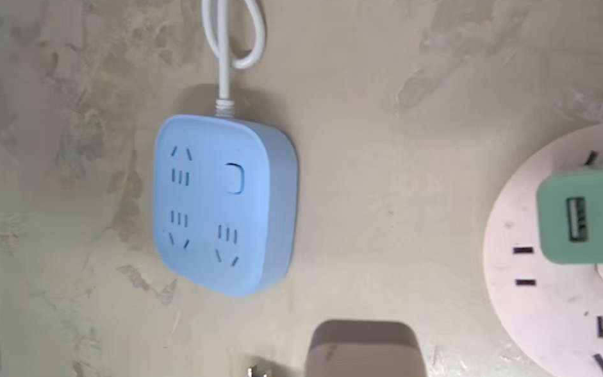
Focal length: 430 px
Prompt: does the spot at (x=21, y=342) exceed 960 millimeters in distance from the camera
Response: no

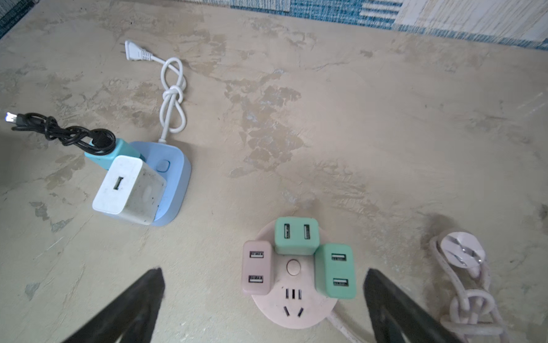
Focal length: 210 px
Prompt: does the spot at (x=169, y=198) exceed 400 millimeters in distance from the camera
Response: no

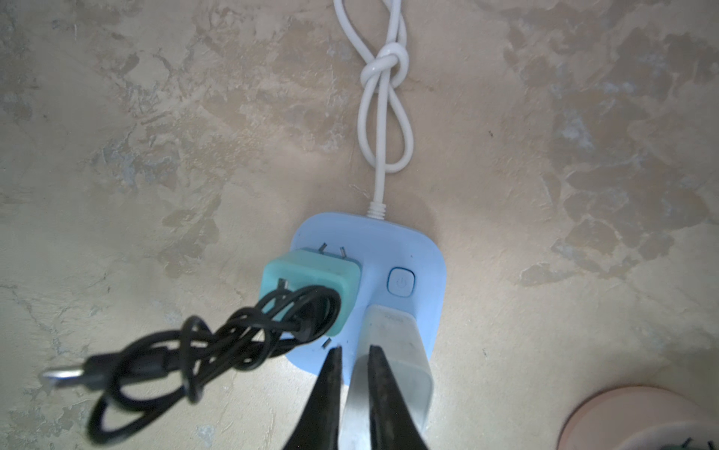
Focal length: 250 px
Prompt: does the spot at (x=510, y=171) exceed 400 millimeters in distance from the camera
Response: no

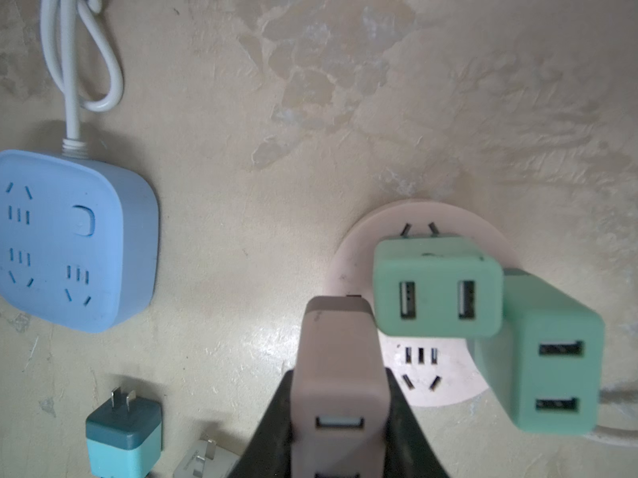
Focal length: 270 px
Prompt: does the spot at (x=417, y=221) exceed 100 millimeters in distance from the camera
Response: yes

